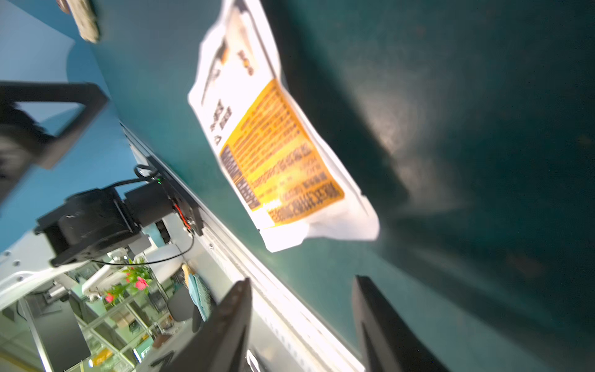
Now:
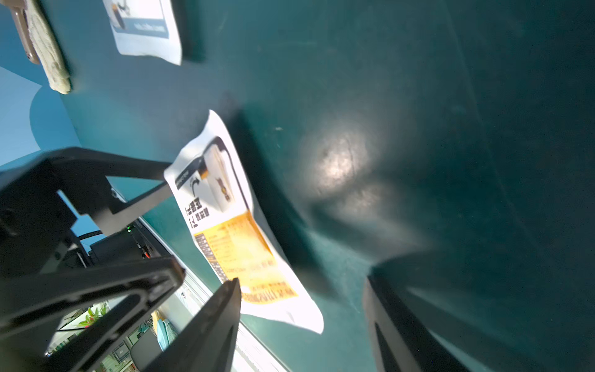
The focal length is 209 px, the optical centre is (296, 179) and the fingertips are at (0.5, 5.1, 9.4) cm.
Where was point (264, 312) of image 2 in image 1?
[296, 234]
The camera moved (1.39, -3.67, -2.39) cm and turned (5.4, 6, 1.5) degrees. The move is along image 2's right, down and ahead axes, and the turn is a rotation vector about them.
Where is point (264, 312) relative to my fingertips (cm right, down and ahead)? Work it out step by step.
Match in image 1: (296, 234)
Lens distortion: small, but non-square pixels can throw off triangulation
Depth ≈ 14.0 cm
Right of the camera ≈ -2.2 cm
Down from the camera ≈ 8.4 cm
Offset = (right, down, depth) − fingertips = (-2.2, 8.4, 14.0) − (0.5, 5.1, 9.4) = (-2.7, 3.3, 4.6) cm
Between the fingers? no
